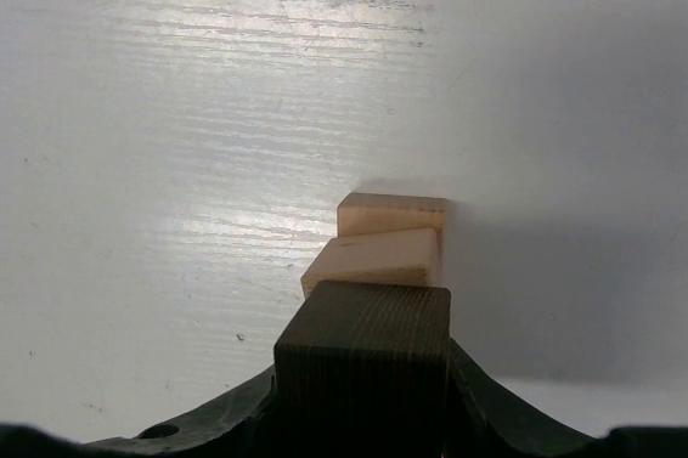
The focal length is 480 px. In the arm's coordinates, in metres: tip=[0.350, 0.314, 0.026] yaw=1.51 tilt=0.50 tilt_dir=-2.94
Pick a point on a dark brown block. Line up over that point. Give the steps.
Dark brown block: pixel (364, 413)
Going straight down, the gripper lands at: (380, 348)
Gap right in the picture ≈ 0.009 m (as if seen from straight overhead; perspective puts the point's pixel left of the landing spot)
Gap up in the picture ≈ 0.023 m (as if seen from straight overhead; perspective puts the point's pixel below the landing spot)
Picture right, in the arm's axes = (cos(yaw), sin(yaw)) = (cos(1.51), sin(1.51)) = (0.061, 0.998)
Picture up, in the arm's axes = (-sin(yaw), cos(yaw)) = (-0.998, 0.061)
Move = gap right × picture right + gap up × picture up = 0.009 × (0.061, 0.998) + 0.023 × (-0.998, 0.061) = (-0.022, 0.010) m
New position = tip + move = (0.350, 0.314) + (-0.022, 0.010) = (0.328, 0.324) m
Distance to move = √((-0.022)² + 0.010²) = 0.024 m
Lined up to begin with (within 0.02 m)? 0.024 ≥ 0.02, so no
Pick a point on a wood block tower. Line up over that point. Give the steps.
Wood block tower: pixel (385, 243)
Going straight down, the gripper lands at: (380, 348)
Gap right in the picture ≈ 0.005 m
Gap up in the picture ≈ 0.038 m
Picture right, in the arm's axes = (cos(yaw), sin(yaw)) = (cos(1.51), sin(1.51)) = (0.061, 0.998)
Picture up, in the arm's axes = (-sin(yaw), cos(yaw)) = (-0.998, 0.061)
Move = gap right × picture right + gap up × picture up = 0.005 × (0.061, 0.998) + 0.038 × (-0.998, 0.061) = (-0.038, 0.007) m
New position = tip + move = (0.350, 0.314) + (-0.038, 0.007) = (0.312, 0.321) m
Distance to move = √((-0.038)² + 0.007²) = 0.039 m
Lined up to begin with (within 0.02 m)? 0.039 ≥ 0.02, so no
